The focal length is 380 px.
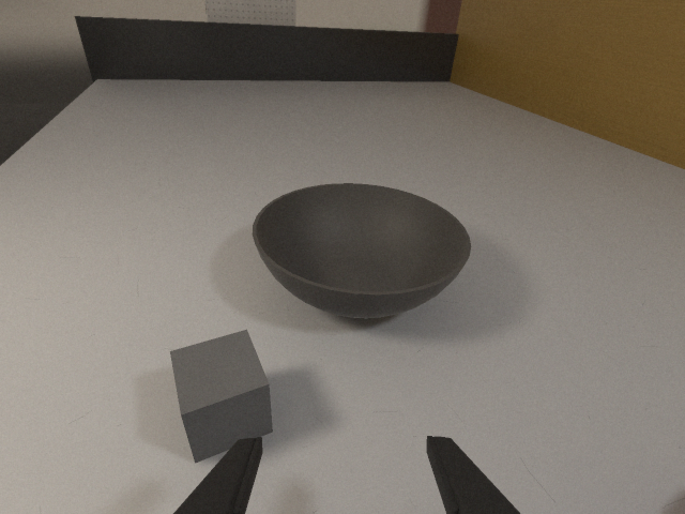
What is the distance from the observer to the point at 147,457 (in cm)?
20.9

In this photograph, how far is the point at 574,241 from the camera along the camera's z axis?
0.43m

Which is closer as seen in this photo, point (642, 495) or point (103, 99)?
point (642, 495)

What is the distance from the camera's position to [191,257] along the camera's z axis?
366 millimetres

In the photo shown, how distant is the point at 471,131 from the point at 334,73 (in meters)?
0.56

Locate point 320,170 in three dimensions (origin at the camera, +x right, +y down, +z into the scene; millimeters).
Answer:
(-32, -128, 568)

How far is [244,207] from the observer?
0.46 metres

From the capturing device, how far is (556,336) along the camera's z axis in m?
0.30

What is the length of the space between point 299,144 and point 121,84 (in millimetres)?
631

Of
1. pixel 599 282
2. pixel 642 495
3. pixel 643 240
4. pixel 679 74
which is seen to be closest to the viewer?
pixel 642 495

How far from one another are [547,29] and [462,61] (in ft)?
1.12

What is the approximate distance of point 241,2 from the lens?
3.448 ft

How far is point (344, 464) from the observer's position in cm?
21.2

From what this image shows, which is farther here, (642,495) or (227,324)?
(227,324)

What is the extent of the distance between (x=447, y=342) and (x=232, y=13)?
1.13 meters

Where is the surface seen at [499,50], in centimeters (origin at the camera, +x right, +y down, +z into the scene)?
(43.4, -57.0, 106.1)

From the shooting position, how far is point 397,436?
0.23 metres
